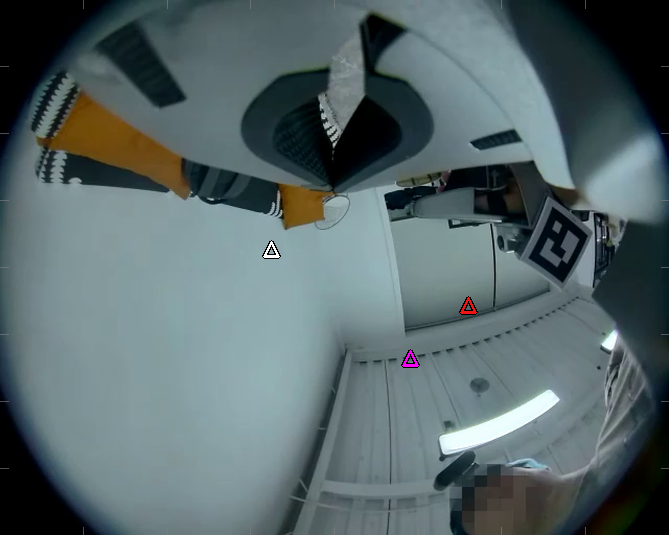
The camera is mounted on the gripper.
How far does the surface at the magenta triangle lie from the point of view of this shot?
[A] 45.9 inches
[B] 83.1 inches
[B] 83.1 inches
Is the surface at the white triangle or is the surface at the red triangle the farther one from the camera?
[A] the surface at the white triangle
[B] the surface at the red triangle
[B] the surface at the red triangle
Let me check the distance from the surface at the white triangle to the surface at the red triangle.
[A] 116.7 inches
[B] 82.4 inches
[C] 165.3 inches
[A] 116.7 inches
